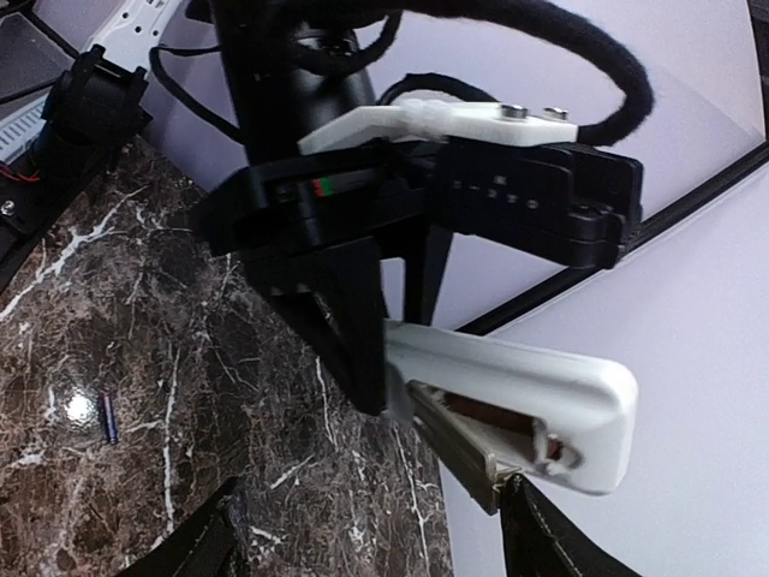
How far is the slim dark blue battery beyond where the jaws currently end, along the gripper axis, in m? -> 0.153 meters
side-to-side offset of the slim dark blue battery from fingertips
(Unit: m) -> 0.223 meters left
